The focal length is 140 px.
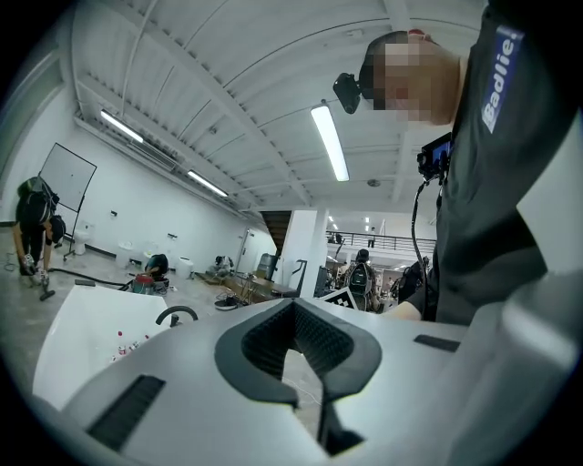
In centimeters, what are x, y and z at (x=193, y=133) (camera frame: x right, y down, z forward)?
(-189.4, -191.4, 195.9)

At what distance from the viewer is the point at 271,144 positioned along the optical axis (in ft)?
6.86

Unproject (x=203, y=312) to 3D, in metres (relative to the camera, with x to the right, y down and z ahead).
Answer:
(-1.567, 1.426, 1.983)

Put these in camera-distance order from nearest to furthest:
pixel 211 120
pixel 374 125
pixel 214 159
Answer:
pixel 374 125, pixel 211 120, pixel 214 159

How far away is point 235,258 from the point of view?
5.54 m

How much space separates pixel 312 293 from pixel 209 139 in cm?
383.3

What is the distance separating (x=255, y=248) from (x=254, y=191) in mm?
2280

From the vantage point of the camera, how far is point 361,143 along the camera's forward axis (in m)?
1.65

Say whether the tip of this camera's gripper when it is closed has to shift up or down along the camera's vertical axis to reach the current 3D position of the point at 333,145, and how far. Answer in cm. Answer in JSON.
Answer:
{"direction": "up", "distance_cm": 113.1}

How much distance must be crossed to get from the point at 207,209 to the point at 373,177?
508.0 cm

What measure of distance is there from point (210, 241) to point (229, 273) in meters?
1.40

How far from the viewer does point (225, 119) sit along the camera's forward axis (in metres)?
1.68

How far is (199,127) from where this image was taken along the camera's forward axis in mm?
1832

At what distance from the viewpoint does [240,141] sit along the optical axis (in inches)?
83.71

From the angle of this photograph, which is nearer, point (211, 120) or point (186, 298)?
point (211, 120)

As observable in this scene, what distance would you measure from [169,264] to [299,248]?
13.563 feet

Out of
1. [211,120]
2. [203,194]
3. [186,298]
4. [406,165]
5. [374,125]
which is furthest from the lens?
[203,194]

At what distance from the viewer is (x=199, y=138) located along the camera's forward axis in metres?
2.11

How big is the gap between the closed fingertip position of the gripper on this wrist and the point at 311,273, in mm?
3062

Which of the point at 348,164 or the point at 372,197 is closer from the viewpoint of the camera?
the point at 348,164

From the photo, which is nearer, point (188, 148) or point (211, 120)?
point (211, 120)

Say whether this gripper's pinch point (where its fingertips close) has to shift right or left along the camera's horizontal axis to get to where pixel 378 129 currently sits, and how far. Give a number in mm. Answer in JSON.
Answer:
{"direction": "right", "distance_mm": 1107}

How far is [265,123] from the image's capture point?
1699 mm

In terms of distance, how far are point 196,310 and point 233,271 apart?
287.6 cm

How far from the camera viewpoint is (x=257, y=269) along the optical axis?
4794mm

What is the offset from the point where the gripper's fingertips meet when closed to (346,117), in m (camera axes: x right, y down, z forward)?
(0.673, -1.490, 1.243)

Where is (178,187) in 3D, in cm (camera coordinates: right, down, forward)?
(-360.1, -144.1, 349.3)
